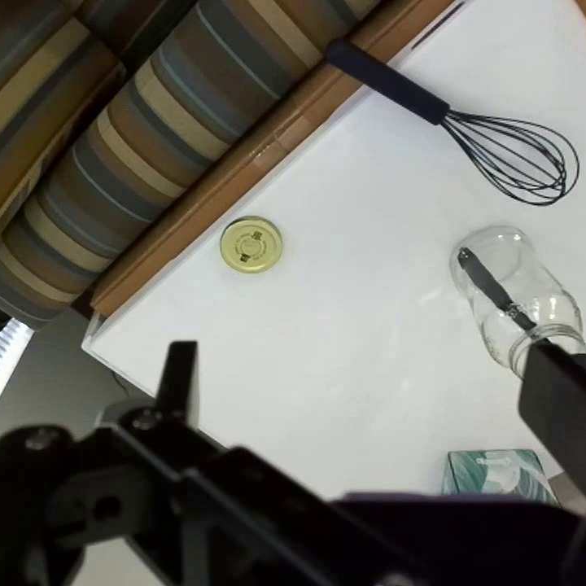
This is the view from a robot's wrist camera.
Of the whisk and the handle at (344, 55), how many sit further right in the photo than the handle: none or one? one
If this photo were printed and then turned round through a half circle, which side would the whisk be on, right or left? left
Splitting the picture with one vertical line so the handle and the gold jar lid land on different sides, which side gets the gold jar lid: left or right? left
